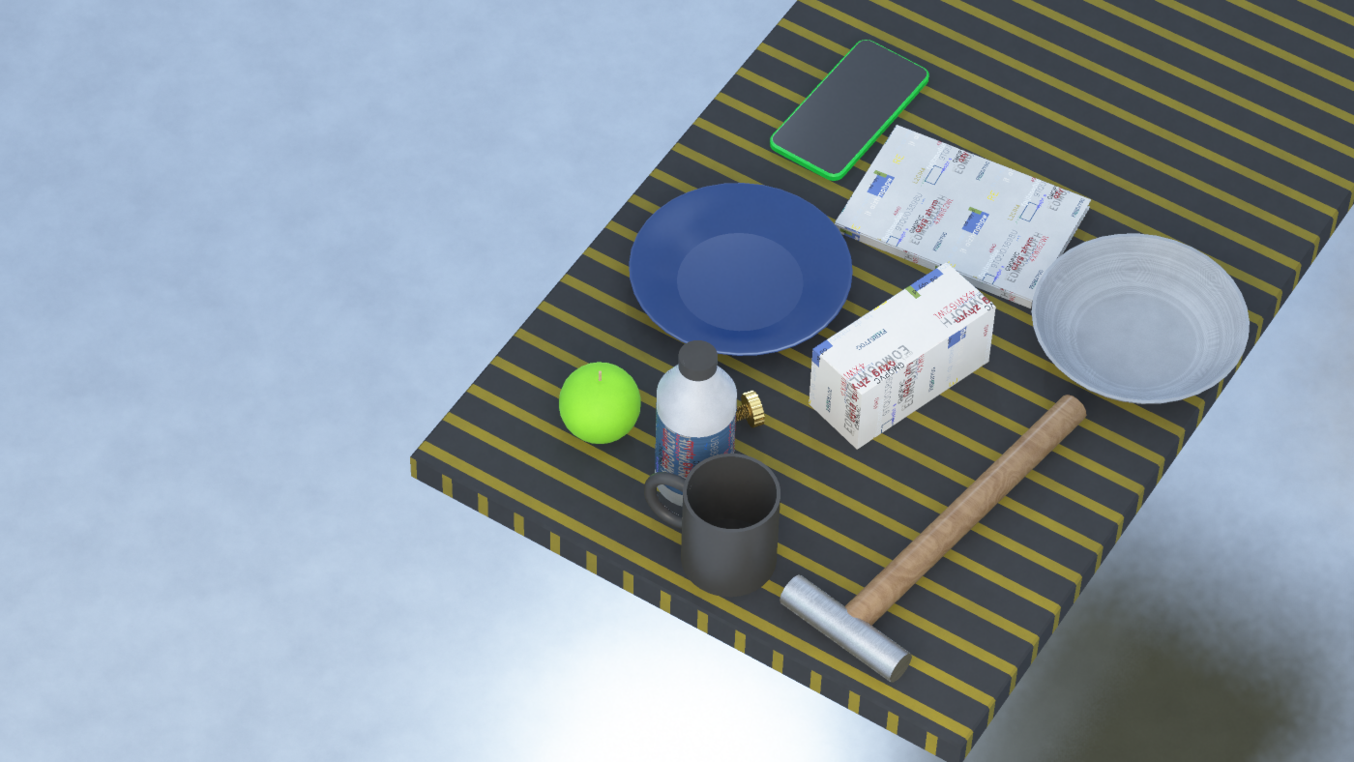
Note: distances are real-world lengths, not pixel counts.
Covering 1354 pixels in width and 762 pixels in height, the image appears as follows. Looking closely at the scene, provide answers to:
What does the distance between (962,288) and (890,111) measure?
0.259 metres

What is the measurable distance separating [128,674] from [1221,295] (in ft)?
4.294

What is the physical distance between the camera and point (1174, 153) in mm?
3466

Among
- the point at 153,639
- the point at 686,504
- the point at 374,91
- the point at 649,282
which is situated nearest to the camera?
the point at 686,504

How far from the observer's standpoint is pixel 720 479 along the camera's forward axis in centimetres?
317.5

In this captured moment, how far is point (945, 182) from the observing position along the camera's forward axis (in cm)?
342.8

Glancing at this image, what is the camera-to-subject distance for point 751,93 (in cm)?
349.9

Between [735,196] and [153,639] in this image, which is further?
[153,639]

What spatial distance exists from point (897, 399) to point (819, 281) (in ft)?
0.502

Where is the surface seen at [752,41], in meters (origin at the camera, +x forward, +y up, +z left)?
(4.650, 0.387, -0.086)

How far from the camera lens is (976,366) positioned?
331.3 centimetres

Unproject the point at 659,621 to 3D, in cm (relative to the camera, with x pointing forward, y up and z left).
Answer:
(415.7, -24.5, 1.8)

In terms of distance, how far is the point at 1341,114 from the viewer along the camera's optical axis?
3497 mm

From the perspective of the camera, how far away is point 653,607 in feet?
13.672

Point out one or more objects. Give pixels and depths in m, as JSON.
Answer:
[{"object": "box", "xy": [901, 355], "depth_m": 3.233}, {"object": "book", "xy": [962, 215], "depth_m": 3.406}]

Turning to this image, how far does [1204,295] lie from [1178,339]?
45 millimetres

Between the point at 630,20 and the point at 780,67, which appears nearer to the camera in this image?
the point at 780,67

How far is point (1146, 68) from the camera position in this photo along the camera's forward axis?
352.5 centimetres
